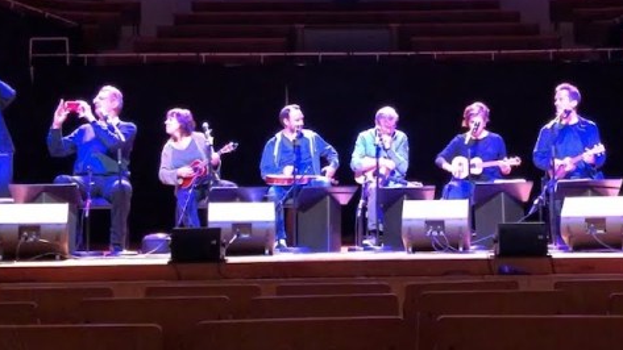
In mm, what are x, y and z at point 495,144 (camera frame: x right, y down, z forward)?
(1507, -253, 7774)

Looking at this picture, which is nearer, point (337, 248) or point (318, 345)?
point (318, 345)

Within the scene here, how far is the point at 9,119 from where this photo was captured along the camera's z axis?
10.4 metres

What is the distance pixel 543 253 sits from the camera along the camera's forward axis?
5.30m

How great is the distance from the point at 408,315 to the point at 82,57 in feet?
27.2

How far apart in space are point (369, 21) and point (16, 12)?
4805 mm

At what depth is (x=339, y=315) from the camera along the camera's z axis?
3179 millimetres

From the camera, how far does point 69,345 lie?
94.8 inches

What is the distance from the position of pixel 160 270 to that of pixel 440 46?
7.36 meters

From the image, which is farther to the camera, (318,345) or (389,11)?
(389,11)

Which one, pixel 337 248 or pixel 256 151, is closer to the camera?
pixel 337 248

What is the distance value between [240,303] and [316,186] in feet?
12.9

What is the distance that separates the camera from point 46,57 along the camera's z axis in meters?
10.6

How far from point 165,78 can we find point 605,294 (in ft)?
26.1

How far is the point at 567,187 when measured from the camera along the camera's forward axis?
21.6 ft

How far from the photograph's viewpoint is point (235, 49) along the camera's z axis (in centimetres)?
1215

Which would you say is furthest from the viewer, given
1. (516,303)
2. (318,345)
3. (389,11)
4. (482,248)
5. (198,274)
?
(389,11)

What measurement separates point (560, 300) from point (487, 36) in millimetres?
9704

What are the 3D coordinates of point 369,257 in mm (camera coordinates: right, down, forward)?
(336, 476, 5548)

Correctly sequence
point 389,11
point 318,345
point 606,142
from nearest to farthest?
point 318,345
point 606,142
point 389,11

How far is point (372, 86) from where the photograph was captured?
10762 millimetres

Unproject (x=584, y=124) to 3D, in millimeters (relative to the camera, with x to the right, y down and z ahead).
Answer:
(2138, -397, 7422)

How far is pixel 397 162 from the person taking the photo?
7.76m
